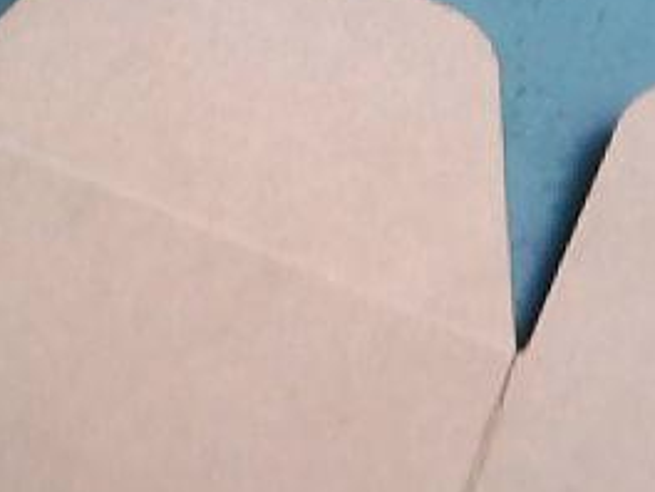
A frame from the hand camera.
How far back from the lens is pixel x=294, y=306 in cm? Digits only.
35
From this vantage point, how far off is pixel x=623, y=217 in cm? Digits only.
38
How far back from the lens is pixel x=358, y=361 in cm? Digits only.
35
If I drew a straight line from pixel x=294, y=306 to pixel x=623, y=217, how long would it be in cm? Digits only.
10
